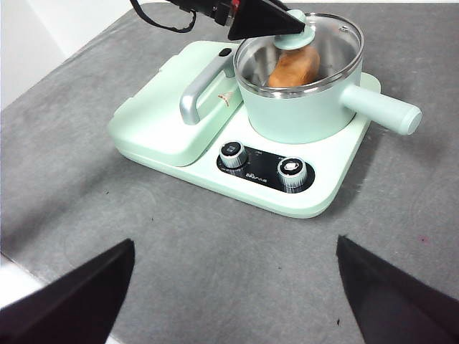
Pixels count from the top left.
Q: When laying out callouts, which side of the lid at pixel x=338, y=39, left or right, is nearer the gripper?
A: left
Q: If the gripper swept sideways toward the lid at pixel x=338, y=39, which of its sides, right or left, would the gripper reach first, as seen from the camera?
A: left
